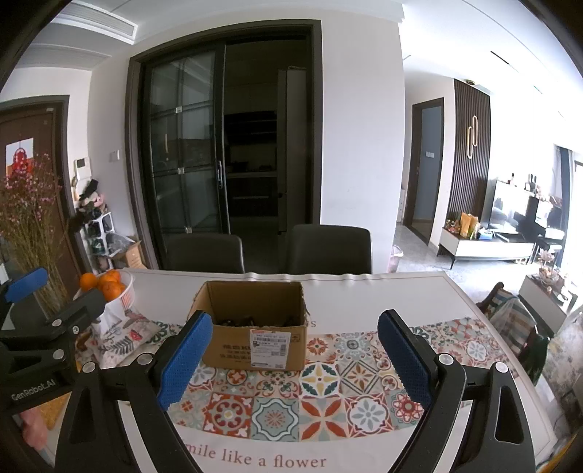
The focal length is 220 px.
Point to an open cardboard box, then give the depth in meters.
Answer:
(255, 331), 0.387 meters

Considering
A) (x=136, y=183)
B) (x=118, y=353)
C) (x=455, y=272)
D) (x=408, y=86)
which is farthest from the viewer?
(x=408, y=86)

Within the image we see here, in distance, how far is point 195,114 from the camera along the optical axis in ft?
4.449

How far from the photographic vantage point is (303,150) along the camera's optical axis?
1.599 meters

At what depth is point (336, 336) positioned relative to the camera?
0.555 meters

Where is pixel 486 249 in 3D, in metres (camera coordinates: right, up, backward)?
(2.413, 0.021, -2.067)

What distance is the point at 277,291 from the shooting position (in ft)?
1.718

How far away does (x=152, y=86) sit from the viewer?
1.188 metres

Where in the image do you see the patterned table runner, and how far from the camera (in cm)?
(327, 397), 39.2 cm

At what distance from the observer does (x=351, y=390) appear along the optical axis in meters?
0.401

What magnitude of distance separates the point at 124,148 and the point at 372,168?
1990 mm

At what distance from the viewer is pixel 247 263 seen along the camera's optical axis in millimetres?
2272

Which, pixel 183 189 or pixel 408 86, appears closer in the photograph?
pixel 183 189

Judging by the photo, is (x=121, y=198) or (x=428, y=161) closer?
(x=121, y=198)

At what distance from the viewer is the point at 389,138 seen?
134.6 cm

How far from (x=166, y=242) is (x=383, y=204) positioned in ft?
6.138

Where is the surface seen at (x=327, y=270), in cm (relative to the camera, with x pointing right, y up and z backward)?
(14.5, -9.0, -98.9)

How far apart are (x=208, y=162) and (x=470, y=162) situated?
2.923 meters

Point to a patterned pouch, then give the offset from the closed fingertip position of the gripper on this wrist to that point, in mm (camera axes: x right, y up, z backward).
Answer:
[128, 337], offset (-436, -190, -306)

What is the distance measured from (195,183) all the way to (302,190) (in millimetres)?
859
